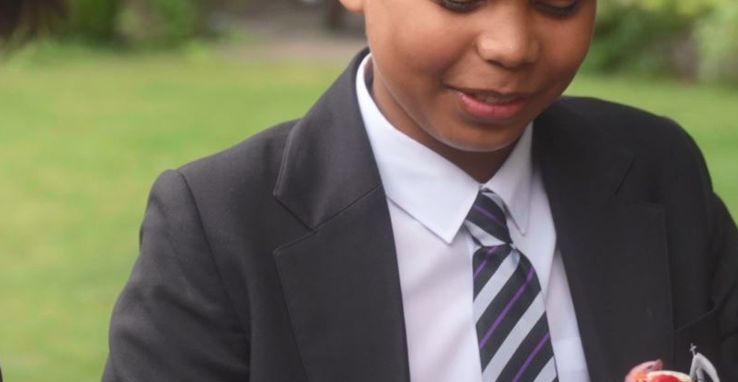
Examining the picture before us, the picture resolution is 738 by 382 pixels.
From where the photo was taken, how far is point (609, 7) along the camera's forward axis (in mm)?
13481

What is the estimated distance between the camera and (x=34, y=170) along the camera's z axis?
33.5 feet

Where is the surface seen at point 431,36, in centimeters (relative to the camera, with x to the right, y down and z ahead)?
(9, -21, 244)

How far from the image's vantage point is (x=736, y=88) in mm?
12814

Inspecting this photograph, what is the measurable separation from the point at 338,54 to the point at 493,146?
1223cm

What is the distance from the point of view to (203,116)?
1156 centimetres

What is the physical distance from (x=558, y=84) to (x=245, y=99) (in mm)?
9812

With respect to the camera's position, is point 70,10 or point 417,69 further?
point 417,69

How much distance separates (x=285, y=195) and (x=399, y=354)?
0.93 feet

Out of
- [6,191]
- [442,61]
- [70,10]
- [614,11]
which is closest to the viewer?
[70,10]

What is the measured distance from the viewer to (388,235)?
8.37ft

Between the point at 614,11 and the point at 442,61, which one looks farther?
the point at 614,11

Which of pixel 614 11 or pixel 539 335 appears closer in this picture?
pixel 539 335

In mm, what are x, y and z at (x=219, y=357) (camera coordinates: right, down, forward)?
(-210, 234, 2453)

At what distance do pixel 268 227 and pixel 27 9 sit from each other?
81cm

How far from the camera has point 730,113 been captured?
11.8m

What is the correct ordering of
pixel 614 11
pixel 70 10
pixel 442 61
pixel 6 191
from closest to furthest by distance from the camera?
pixel 70 10, pixel 442 61, pixel 6 191, pixel 614 11

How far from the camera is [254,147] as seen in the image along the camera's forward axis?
102 inches

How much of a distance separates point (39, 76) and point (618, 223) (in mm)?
11349

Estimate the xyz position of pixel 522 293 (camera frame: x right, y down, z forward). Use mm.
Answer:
(223, 150, 2593)

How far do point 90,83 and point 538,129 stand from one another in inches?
422

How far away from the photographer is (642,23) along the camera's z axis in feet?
43.7

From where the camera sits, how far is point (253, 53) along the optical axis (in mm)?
14859
